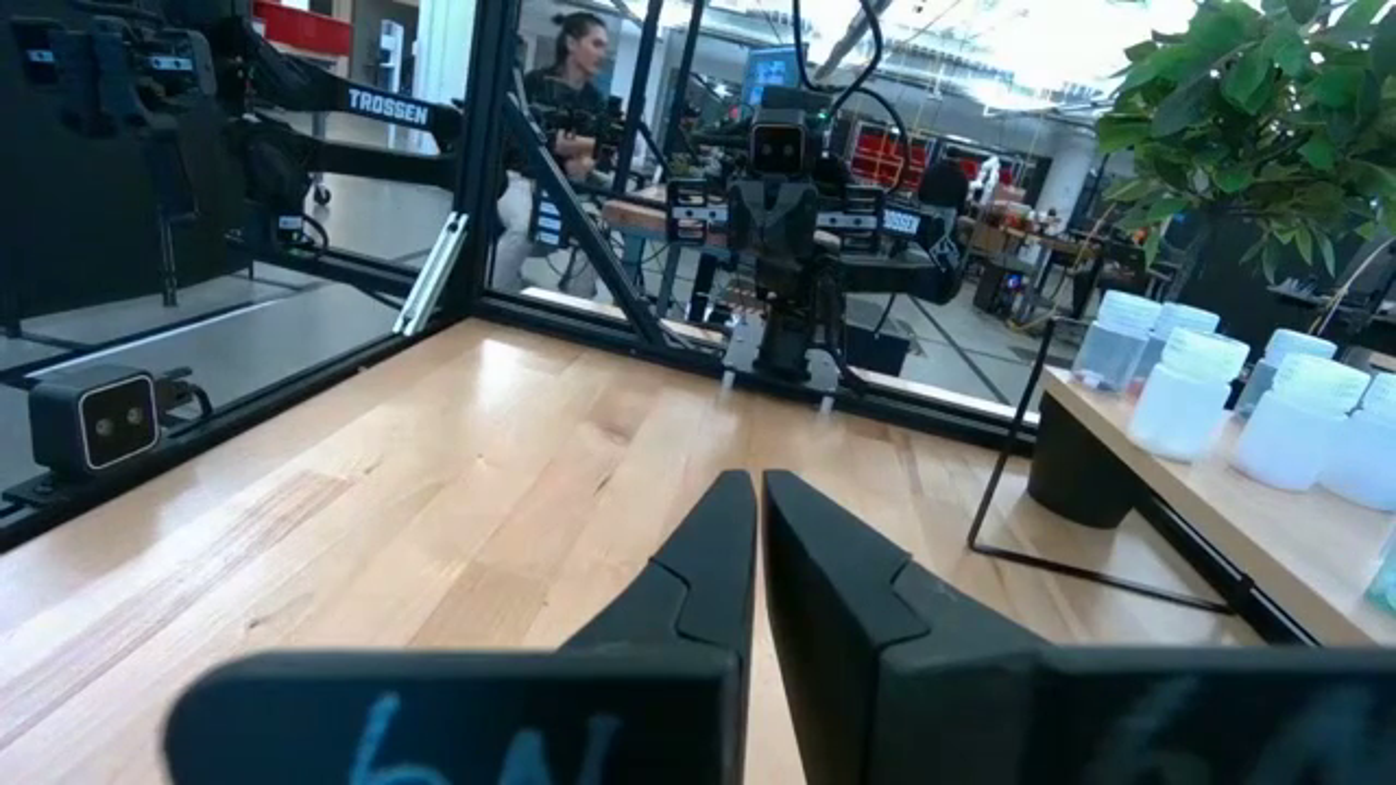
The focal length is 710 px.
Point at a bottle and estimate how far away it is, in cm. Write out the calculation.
Position in the image: (1181, 413)
Edge pixels: (1163, 457), (1211, 333)
Size in pixels = √((1211 - 1163)² + (457 - 333)²) = 133 px
True size ≈ 6.3 cm
Distance from the camera = focal length · true size / size in pixels = 710 · 6.3 / 133 = 33.6 cm
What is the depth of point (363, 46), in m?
3.608
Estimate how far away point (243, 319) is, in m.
3.065
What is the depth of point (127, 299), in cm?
295.4
